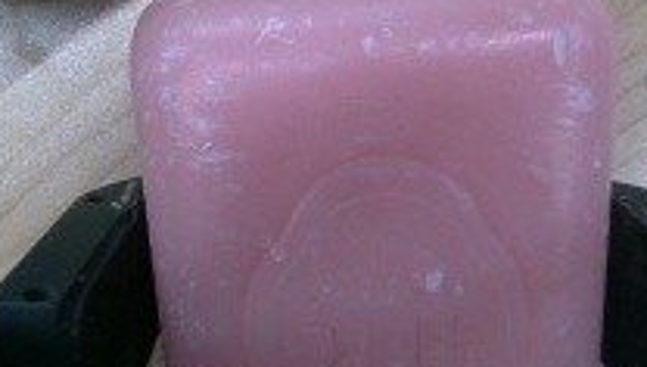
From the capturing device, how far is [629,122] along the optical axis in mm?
101

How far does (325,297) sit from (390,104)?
0.067ft

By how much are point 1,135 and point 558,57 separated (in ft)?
0.259

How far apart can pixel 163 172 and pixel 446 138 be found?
2.8 centimetres

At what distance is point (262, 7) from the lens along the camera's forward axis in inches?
2.62

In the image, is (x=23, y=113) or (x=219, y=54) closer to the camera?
(x=219, y=54)

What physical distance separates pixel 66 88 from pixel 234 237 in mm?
46

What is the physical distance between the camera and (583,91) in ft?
0.220

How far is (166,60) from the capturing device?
0.216ft

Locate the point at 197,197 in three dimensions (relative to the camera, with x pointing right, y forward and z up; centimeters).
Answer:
(-1.3, 6.8, -0.1)

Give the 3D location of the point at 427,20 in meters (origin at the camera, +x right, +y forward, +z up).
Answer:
(0.010, 0.066, 0.016)

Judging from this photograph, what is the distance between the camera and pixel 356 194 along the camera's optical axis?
0.220 ft

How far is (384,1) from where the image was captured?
66 mm

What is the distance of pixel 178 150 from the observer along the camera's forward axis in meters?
0.067

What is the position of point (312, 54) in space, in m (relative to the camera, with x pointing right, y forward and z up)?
(-0.001, 0.065, 0.012)

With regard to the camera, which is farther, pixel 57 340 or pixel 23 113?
pixel 23 113

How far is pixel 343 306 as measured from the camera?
69mm

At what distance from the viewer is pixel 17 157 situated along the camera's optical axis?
101 millimetres

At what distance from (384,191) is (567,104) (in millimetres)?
20

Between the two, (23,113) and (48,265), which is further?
(23,113)

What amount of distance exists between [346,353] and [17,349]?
33mm
